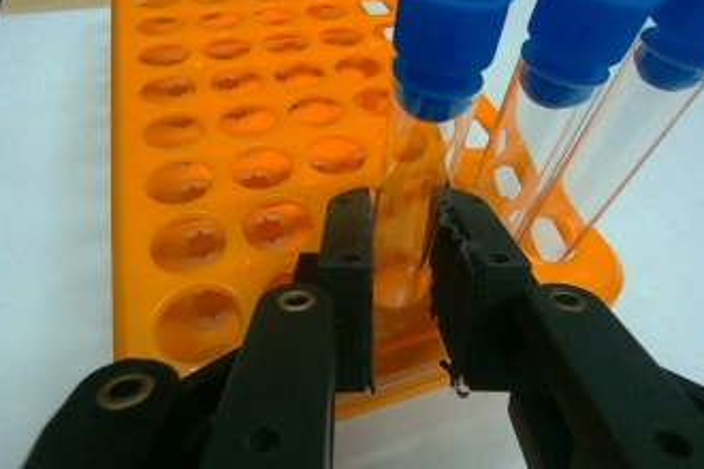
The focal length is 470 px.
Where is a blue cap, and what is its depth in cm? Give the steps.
Location: (434, 79)
Edge pixels: (393, 36), (495, 46)
Apparent size = sqrt((495 - 393)**2 + (46 - 36)**2) = 102 px
Actual size ~ 1.3 cm
Distance from the camera = focal length * actual size / apparent size = 470 * 1.3 / 102 = 6.0 cm
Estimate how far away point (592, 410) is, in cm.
5.1
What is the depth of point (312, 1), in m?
0.208
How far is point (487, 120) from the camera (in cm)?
16.1
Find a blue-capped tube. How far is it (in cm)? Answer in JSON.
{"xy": [466, 5], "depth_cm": 5.1}
